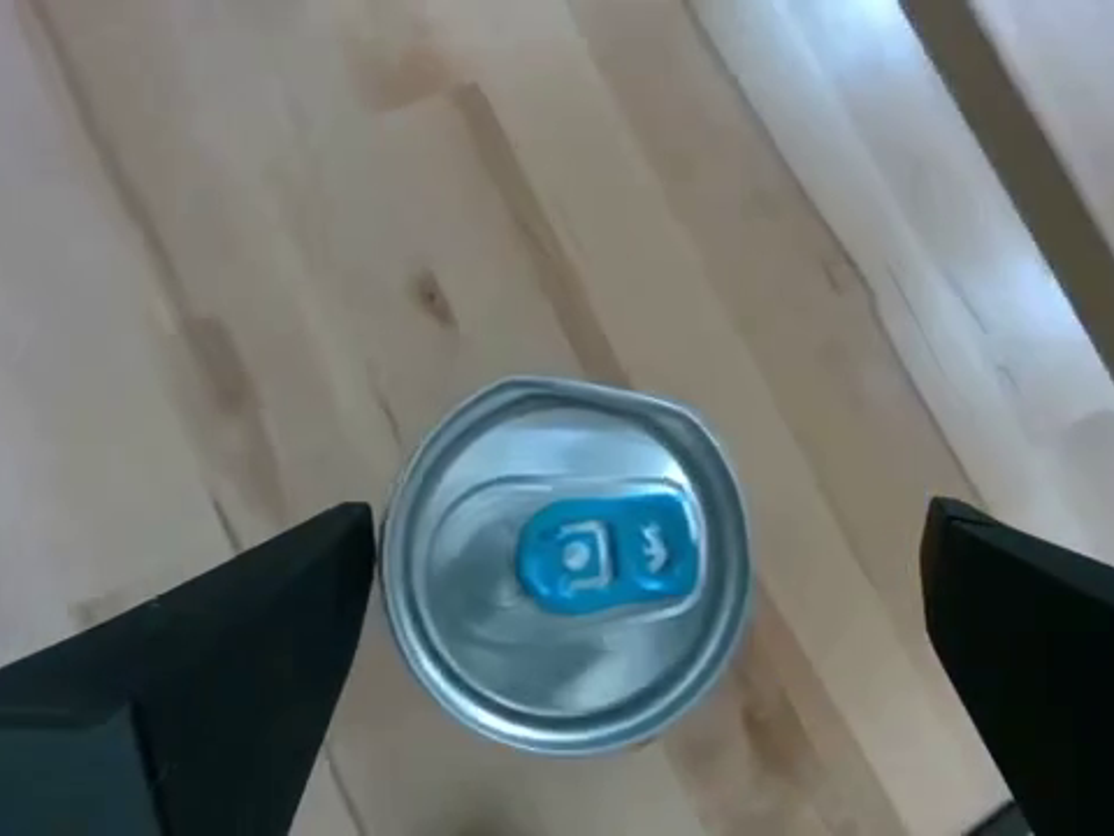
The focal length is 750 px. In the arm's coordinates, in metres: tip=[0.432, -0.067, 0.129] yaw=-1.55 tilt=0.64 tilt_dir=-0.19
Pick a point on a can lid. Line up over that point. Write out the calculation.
Can lid: at (560, 565)
Where the gripper would land: (650, 544)
Gap right in the picture ~ -0.013 m
Gap up in the picture ~ -0.004 m
Picture right, in the arm's axes = (cos(yaw), sin(yaw)) = (cos(-1.55), sin(-1.55)) = (0.021, -1.000)
Picture up, in the arm's axes = (-sin(yaw), cos(yaw)) = (1.000, 0.021)
Move = gap right * picture right + gap up * picture up = -0.013 * (0.021, -1.000) + (-0.004) * (1.000, 0.021) = (-0.004, 0.013) m
Target = tip + move = (0.432, -0.067) + (-0.004, 0.013) = (0.428, -0.054) m
Length of the move = sqrt((-0.004)**2 + 0.013**2) = 0.014 m
Already lined up (within 0.02 m)? 0.014 < 0.02, so yes
